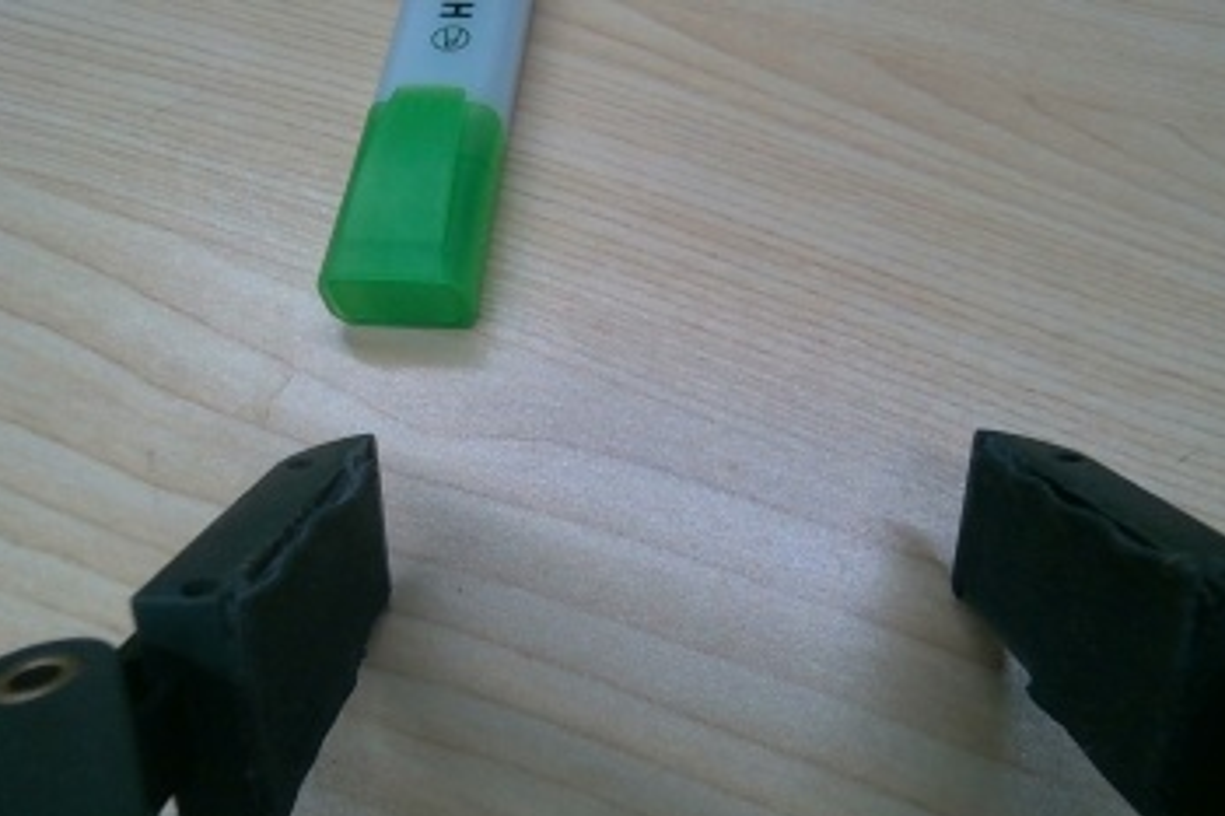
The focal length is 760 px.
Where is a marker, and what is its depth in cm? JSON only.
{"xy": [411, 229], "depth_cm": 11.8}
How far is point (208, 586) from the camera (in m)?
0.060
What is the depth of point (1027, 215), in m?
0.140
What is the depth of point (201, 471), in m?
0.114
